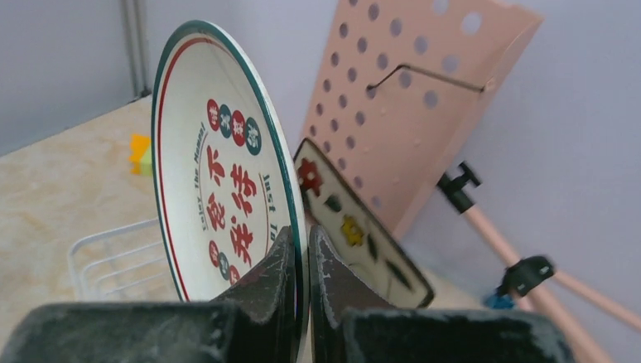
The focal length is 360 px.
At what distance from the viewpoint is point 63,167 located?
0.57 meters

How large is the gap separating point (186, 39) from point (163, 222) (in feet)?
0.46

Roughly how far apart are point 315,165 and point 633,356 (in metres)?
0.54

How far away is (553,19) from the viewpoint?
382 mm

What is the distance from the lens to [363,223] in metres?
0.34

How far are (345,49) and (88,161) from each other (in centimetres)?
45.9

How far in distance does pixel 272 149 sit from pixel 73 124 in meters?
0.70

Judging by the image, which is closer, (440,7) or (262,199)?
(262,199)

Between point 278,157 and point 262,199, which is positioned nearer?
point 278,157

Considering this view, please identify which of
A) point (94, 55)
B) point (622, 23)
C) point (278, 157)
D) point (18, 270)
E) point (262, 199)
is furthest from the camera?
point (94, 55)

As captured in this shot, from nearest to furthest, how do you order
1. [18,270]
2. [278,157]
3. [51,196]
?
[278,157] < [18,270] < [51,196]

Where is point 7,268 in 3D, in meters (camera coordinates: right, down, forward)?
(-0.396, 0.109, 0.439)

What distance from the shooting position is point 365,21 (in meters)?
0.45

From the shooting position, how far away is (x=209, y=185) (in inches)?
8.83

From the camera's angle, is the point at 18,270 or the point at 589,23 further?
the point at 18,270

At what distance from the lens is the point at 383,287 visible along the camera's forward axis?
13.29 inches

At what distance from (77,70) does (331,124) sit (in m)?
0.49

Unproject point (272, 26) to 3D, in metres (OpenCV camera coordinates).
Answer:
(-0.076, -0.242, 0.558)

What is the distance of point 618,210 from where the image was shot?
0.43 meters

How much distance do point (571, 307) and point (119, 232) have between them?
0.61 m

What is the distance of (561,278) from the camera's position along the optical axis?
401 millimetres

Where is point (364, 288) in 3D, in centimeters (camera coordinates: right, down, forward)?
(1.1, 2.6, 8.5)

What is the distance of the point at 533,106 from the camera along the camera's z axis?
42.7 cm
